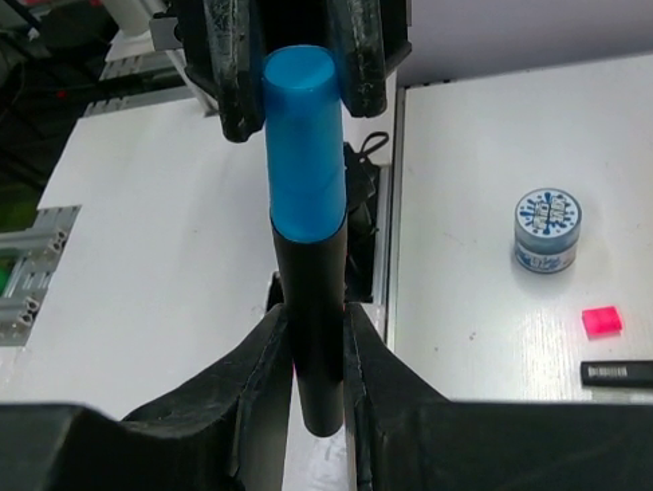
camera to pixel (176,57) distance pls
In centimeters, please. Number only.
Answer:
78.9
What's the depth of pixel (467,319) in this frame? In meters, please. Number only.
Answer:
0.564
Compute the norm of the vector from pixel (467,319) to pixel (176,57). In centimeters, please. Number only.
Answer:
56.9
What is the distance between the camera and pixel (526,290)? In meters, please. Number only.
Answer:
0.561
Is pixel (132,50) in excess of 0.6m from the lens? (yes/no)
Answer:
yes
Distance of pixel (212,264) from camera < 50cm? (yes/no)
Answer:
no
